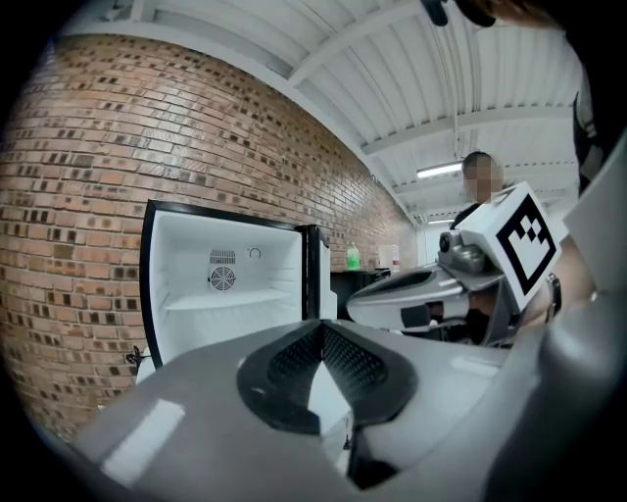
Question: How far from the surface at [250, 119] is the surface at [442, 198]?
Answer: ~472.9 cm

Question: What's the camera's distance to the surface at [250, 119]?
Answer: ~69.9 cm

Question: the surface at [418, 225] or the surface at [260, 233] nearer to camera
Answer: the surface at [260, 233]

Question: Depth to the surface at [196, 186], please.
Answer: ~53.1 cm

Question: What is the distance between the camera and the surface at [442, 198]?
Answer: ~327.5 cm

